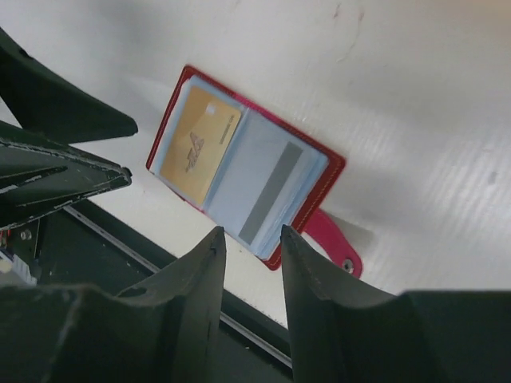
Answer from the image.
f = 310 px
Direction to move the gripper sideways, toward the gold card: left.
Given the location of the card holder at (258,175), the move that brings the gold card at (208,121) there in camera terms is 4.1 centimetres to the right, 4.6 centimetres down and 1.7 centimetres back.
